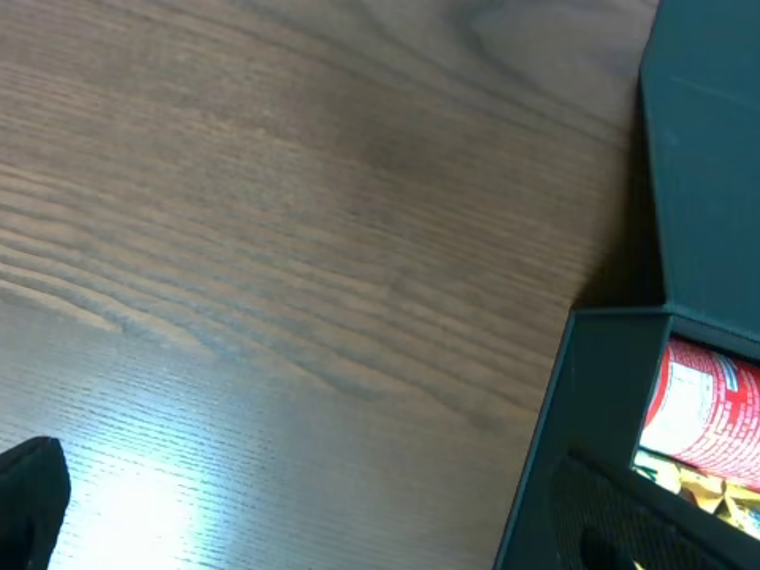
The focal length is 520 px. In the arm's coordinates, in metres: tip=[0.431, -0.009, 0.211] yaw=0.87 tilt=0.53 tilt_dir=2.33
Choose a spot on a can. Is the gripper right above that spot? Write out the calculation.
Can: pixel (729, 409)
Going straight down, the gripper lands at: (279, 366)
Gap right in the picture ≈ 0.225 m
Gap up in the picture ≈ -0.016 m
Picture right, in the arm's axes = (cos(yaw), sin(yaw)) = (cos(0.87), sin(0.87)) = (0.645, 0.764)
Picture up, in the arm's axes = (-sin(yaw), cos(yaw)) = (-0.764, 0.645)
Move = gap right × picture right + gap up × picture up = 0.225 × (0.645, 0.764) + (-0.016) × (-0.764, 0.645) = (0.157, 0.162) m
Goal = tip + move = (0.431, -0.009) + (0.157, 0.162) = (0.588, 0.153) m
Distance to move = √(0.157² + 0.162²) = 0.226 m
Lined up (within 0.02 m)? 0.226 ≥ 0.02, so no
